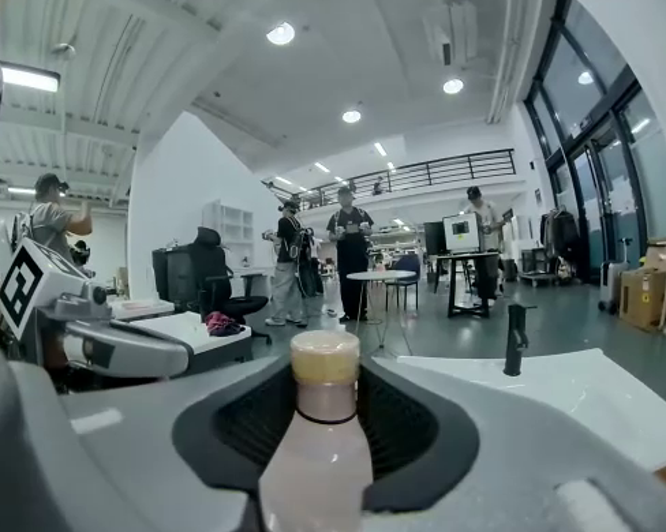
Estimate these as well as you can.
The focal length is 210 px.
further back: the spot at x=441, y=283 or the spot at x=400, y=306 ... The spot at x=441, y=283.
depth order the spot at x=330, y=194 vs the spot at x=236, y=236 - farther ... The spot at x=330, y=194.
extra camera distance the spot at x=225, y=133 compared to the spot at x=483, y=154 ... 0.93 meters.
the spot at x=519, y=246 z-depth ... 4.06 meters.
